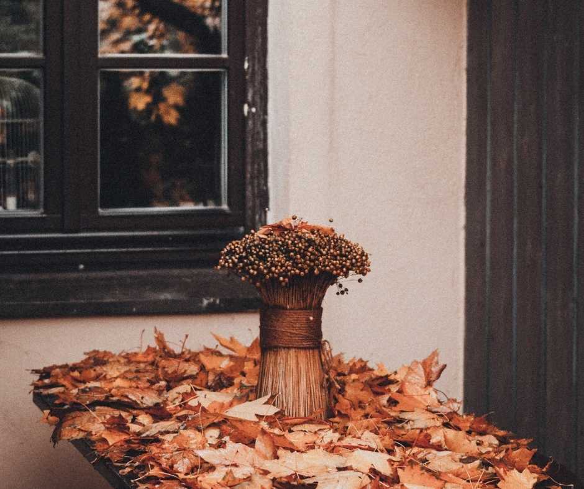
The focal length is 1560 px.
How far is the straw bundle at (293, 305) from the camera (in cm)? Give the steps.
Edge pixels: (293, 216), (293, 417)
True size ≈ 38.1 cm
Size in pixels = 417 - 216 = 201 px
Distance from the camera = focal length · true size / size in pixels = 1560 · 38.1 / 201 = 295.7 cm
